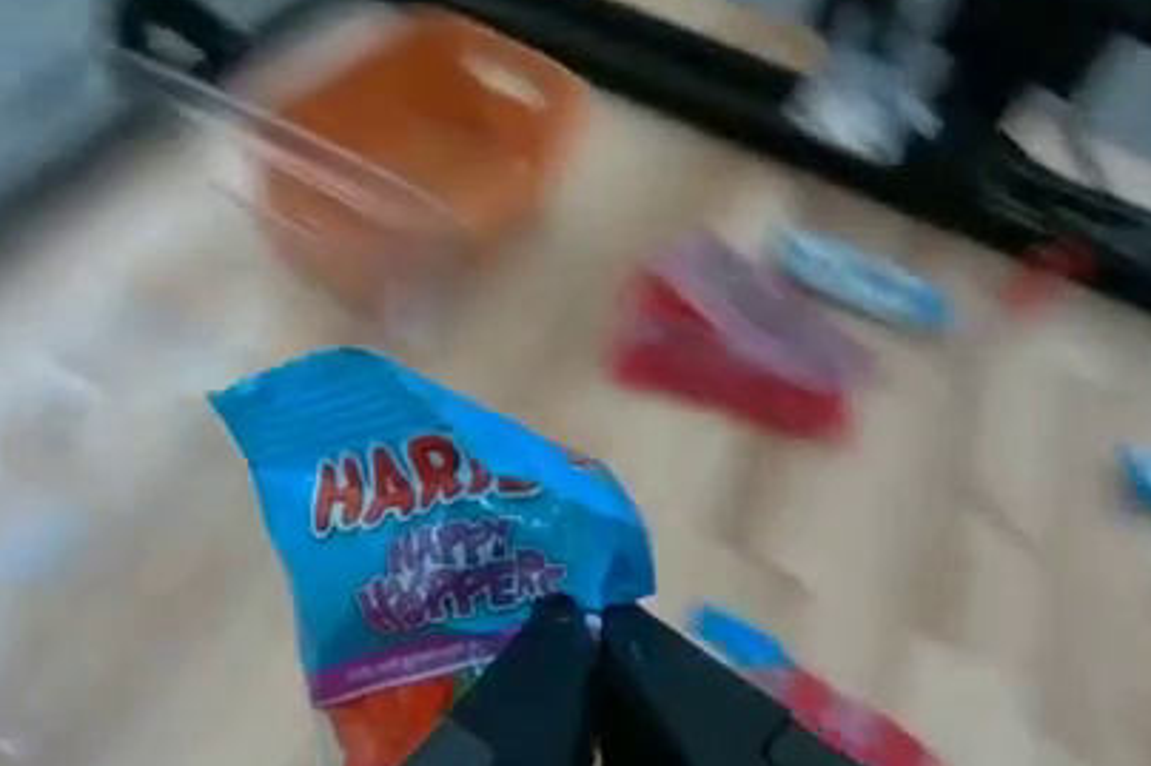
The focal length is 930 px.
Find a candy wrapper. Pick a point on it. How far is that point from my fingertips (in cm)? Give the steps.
Where the fingertips would meet: at (592, 640), depth ≈ 11.0 cm
Candy wrapper: at (445, 516), depth ≈ 11.4 cm
Ahead = object depth − fingertip depth = 11.4 − 11.0 = 0.4 cm
Right of the fingertips ≈ -1.8 cm
Down from the fingertips ≈ -1.4 cm
Distance = √(ahead² + right² + down²) = √(0.4² + (-1.8)² + (-1.4)²) = 2.3 cm
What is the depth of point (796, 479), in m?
0.390
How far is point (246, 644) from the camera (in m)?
0.303
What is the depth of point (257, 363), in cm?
37.7
